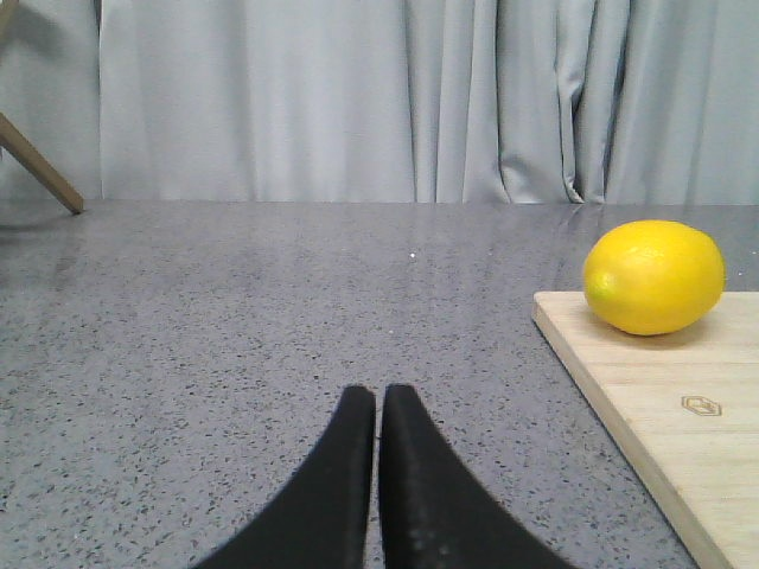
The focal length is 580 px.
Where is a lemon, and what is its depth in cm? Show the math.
Position in the image: (655, 272)
Edges: (654, 219), (654, 333)
Span in the image = 333 - 219 = 114 px
Real span ≈ 6.4 cm
Distance from the camera = focal length * real span / span in the image = 580 * 6.4 / 114 = 32.6 cm
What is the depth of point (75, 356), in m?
0.345
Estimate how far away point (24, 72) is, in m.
0.643
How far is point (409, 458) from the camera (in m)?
0.085
